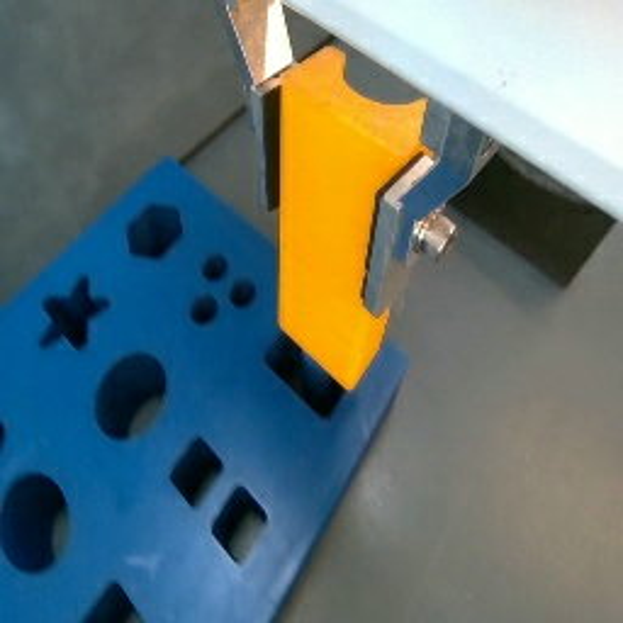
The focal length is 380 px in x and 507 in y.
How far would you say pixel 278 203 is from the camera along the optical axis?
156 mm

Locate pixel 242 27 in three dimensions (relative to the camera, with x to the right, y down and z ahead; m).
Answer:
(-0.020, -0.068, 0.120)

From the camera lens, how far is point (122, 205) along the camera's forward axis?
0.951 feet

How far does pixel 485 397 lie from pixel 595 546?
0.090m

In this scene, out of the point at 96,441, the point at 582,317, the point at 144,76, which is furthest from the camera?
the point at 144,76

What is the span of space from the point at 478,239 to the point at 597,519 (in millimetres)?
180

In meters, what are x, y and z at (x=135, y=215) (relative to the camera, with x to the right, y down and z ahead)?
(-0.127, -0.056, 0.286)

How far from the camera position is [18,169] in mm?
303

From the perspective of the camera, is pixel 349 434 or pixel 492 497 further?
pixel 492 497

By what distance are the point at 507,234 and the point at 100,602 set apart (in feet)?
1.147

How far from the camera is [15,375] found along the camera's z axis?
9.16 inches

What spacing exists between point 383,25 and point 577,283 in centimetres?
32.2

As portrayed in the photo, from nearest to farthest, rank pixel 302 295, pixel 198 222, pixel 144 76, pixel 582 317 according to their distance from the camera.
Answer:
pixel 302 295
pixel 198 222
pixel 582 317
pixel 144 76

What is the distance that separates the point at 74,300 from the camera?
26.4cm

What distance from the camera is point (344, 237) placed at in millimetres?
141

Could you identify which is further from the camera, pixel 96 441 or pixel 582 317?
pixel 582 317

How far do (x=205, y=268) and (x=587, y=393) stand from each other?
0.941 ft

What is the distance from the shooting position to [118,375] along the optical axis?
24.3cm

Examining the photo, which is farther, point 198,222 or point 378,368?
point 198,222

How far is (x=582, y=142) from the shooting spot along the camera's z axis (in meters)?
0.062

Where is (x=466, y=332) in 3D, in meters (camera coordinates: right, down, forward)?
(0.128, 0.011, 0.300)

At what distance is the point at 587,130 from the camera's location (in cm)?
6.2

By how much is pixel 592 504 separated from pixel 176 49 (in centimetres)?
43.7
